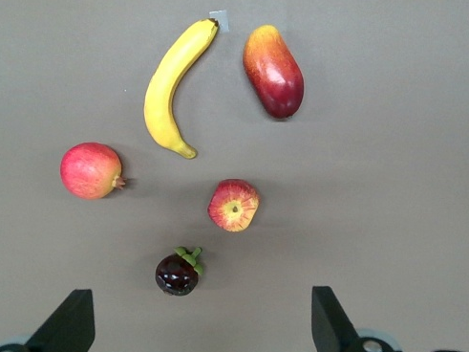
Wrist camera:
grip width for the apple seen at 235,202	59 millimetres
